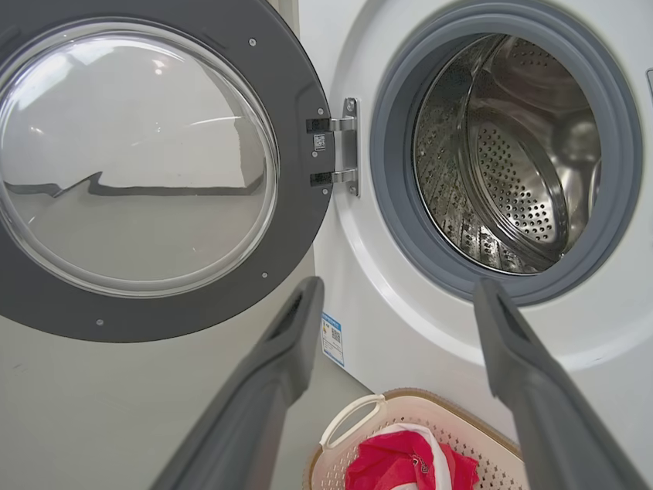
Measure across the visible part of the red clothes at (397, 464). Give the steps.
True span: about 18.1 cm
Endpoints: (350, 464), (477, 464)
Apparent span = 477 - 350 = 127 px
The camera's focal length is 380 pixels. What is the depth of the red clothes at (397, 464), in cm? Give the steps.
Distance = focal length * true span / apparent span = 380 * 18.1 / 127 = 54.2 cm
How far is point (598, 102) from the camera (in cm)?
33.2
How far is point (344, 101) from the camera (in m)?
0.559
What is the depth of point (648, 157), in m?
0.321
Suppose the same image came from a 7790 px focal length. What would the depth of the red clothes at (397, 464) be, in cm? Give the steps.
Distance = focal length * true span / apparent span = 7790 * 18.1 / 127 = 1110.2 cm
